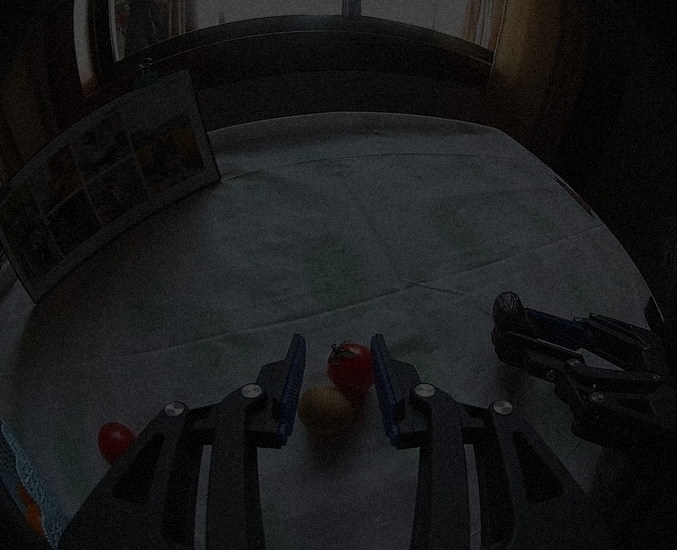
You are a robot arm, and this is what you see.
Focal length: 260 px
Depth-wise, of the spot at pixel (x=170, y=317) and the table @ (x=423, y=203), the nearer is the spot at pixel (x=170, y=317).
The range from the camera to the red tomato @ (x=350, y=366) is 12.3 cm.
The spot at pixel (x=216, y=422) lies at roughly 6.3 cm from the camera.
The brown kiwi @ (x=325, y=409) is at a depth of 11.1 cm.
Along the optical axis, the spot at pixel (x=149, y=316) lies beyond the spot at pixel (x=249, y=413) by 8.5 cm.
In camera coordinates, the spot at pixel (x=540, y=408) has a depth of 12.0 cm.
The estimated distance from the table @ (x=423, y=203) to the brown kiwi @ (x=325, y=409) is 20.8 cm.
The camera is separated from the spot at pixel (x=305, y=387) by 13.6 cm.
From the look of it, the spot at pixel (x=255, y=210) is 22.4 cm from the camera.
